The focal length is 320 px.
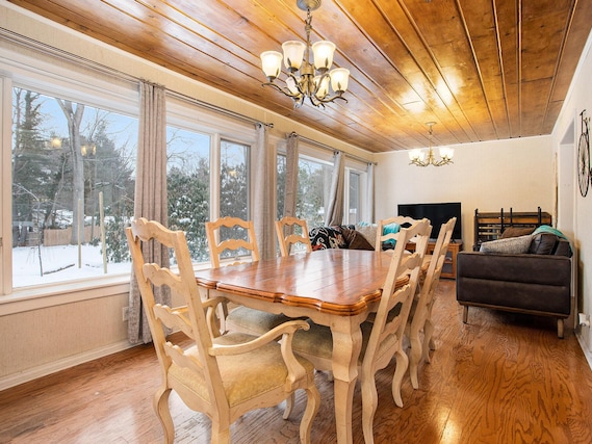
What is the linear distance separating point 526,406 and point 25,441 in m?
2.61

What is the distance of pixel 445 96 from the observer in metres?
3.46

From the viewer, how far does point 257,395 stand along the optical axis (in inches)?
46.1

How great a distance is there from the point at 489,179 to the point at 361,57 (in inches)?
165

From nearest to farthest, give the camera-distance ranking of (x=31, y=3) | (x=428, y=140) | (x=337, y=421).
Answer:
(x=337, y=421)
(x=31, y=3)
(x=428, y=140)

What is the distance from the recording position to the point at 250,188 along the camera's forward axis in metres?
3.83

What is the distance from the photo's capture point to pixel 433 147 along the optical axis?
240 inches

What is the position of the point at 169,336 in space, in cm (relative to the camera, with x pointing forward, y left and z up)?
(288, 115, -104)

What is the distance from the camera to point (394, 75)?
294 centimetres

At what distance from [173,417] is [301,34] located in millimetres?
2568

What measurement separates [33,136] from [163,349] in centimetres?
192

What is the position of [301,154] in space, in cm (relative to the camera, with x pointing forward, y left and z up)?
(465, -7, 98)

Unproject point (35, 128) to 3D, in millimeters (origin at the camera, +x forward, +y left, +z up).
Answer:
(2193, 1809, 651)

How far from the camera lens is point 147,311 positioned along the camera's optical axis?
1.25 meters

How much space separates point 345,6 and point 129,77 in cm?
170

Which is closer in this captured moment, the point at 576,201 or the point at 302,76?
the point at 302,76

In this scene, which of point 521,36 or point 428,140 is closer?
point 521,36

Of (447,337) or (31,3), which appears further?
(447,337)

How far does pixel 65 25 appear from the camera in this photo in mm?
2144

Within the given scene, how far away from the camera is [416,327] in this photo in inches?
76.6

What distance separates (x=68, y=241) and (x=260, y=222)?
1814mm

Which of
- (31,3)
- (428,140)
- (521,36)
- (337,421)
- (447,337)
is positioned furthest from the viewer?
(428,140)

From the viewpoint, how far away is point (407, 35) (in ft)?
7.52
